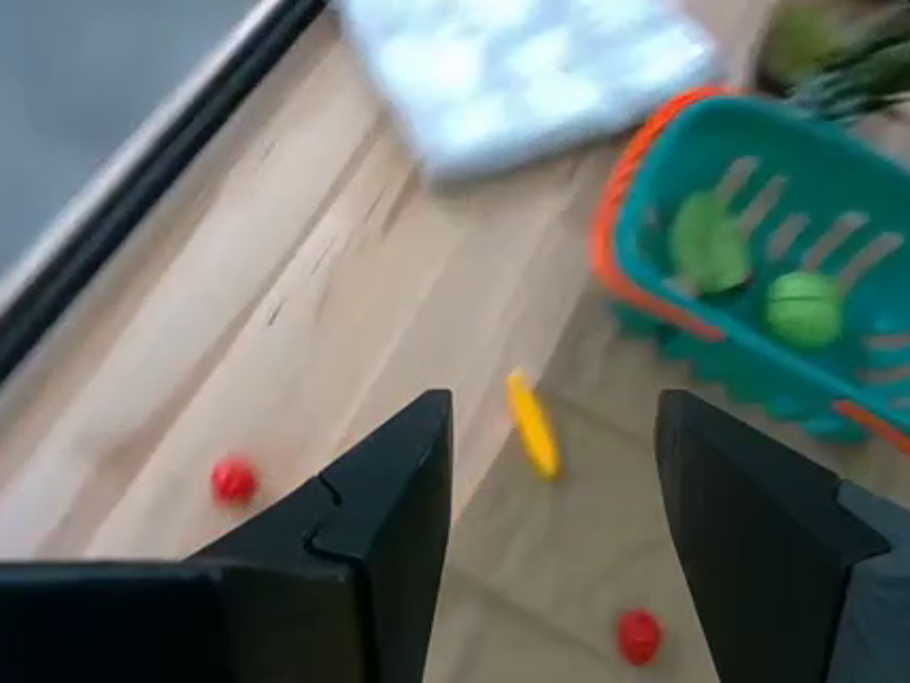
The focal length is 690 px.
**If the teal basket at (843, 215) were picked up and set down at the red berry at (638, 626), which way would it have moved across the image: left or right?**
left

**If the camera-carrying gripper advances 38 centimeters, do the fingertips travel past the point even with the red berry? (yes/no)**
yes

**in the picture, is the red berry down or up relative to the teal basket at (843, 215)?**
down

